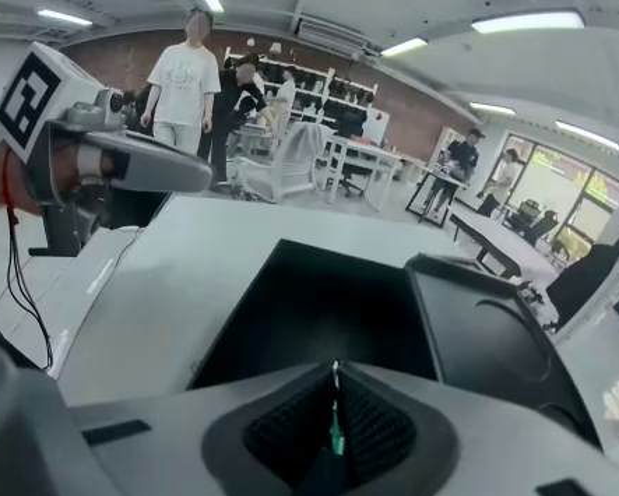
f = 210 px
Q1. The open black box at column 310, row 303: less than 300 millimetres from camera? Answer yes or no.
A1. Yes.

Q2. Tell me how far into the scene point column 512, row 133 sits, measured from the camera.
A2. About 3489 millimetres.

Q3. How far into the scene is point column 435, row 285, counting from the camera?
A3. About 157 millimetres.

Q4. Which sits further from the lens, point column 278, row 190 or point column 503, row 349?
A4. Point column 278, row 190.

Q5. Say the depth of point column 327, row 119.
A5. About 4096 millimetres.

